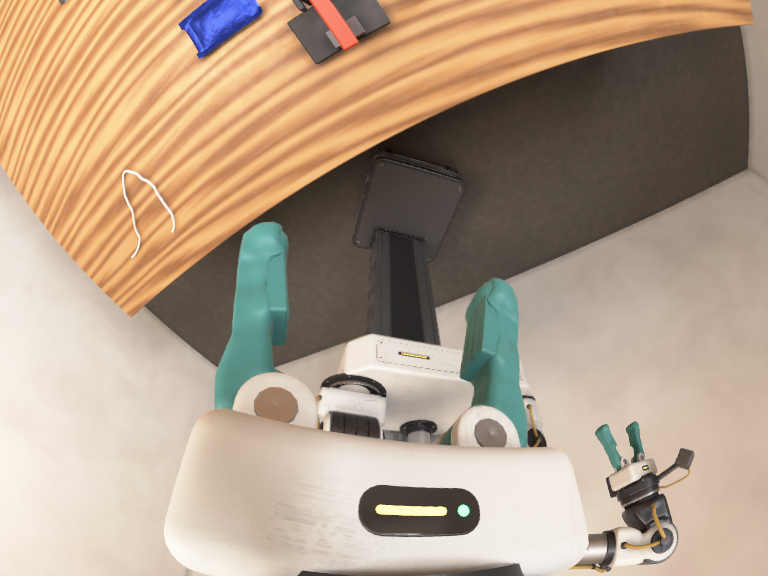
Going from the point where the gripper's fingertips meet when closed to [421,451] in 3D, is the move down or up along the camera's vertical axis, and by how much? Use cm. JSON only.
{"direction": "down", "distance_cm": 3.3}

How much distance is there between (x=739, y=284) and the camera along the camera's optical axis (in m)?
0.94

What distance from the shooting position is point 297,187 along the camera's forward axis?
29.90 inches

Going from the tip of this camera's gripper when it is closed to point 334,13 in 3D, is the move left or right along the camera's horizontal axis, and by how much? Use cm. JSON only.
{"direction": "left", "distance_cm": 8.5}

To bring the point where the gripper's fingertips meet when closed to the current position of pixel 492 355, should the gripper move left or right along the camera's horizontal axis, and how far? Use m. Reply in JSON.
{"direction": "right", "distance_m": 0.033}

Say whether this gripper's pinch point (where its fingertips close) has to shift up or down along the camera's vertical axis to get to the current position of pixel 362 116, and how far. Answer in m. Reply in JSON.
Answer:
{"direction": "up", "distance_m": 0.373}

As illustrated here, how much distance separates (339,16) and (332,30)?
0.096 feet

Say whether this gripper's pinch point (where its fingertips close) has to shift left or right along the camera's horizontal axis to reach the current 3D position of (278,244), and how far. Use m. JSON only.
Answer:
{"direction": "left", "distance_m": 0.034}

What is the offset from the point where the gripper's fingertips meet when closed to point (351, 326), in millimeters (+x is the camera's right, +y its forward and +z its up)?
(-221, 2062, -267)

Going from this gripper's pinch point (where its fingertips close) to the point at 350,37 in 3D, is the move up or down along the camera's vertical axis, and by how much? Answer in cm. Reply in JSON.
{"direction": "up", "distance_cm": 42.7}

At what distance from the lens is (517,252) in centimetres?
177.7

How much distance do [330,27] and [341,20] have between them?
0.02 metres

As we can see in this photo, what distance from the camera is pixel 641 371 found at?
108.4 centimetres

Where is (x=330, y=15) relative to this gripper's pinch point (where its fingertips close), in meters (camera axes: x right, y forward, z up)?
(-0.092, 0.291, 0.462)

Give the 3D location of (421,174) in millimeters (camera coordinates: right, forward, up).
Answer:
(151, 1244, 456)

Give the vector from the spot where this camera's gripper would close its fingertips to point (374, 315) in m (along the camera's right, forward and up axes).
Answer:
(-0.030, 0.883, -0.091)

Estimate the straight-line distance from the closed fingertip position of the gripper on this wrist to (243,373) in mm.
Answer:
69

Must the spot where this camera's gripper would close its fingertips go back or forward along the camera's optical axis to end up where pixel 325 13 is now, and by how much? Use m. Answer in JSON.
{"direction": "forward", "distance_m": 0.288}

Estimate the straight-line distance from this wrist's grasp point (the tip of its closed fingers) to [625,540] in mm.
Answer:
470

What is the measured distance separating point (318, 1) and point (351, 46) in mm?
107
